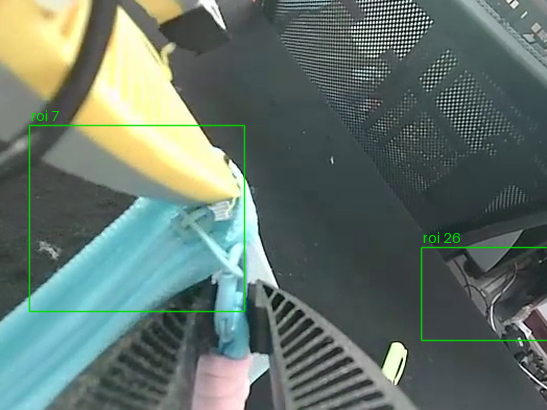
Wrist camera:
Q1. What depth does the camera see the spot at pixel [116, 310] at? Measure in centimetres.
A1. 13.5 cm

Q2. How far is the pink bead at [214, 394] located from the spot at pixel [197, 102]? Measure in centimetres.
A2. 34.4 cm

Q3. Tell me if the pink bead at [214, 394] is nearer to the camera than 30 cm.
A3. yep

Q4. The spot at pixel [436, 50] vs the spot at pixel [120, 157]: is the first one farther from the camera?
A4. yep

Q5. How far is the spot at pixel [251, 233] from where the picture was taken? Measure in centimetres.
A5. 13.9 cm

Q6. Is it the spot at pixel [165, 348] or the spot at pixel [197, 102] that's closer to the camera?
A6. the spot at pixel [165, 348]

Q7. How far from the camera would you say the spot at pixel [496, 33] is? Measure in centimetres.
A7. 43.6 cm

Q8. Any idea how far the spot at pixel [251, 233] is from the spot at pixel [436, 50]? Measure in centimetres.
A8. 41.9 cm

